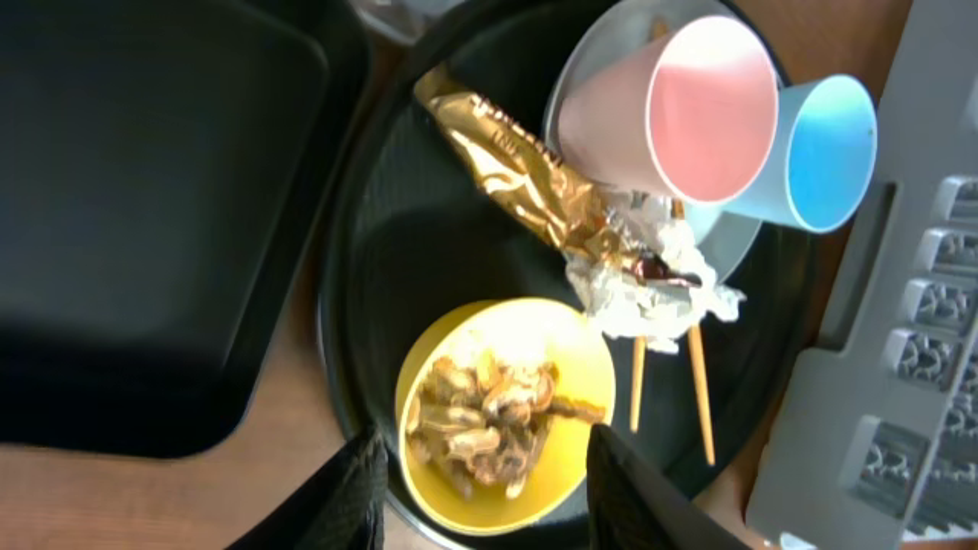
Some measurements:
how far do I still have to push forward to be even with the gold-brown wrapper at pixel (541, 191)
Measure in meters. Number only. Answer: 0.165
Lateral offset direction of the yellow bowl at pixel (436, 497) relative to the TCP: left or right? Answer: left
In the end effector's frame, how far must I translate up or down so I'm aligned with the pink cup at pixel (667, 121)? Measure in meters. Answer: up 0.034
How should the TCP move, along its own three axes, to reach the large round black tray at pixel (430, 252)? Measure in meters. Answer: left 0.031 / down 0.031 / forward 0.167
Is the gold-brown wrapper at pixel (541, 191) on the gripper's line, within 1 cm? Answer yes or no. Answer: No
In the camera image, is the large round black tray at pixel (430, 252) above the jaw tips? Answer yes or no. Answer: Yes
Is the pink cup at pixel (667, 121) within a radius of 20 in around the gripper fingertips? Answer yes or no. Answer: Yes
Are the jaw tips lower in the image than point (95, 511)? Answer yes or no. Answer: No
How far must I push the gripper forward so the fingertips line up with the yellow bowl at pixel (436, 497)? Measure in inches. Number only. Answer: 4.0
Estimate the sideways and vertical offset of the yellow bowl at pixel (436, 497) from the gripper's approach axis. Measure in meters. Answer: left 0.026 / down 0.134
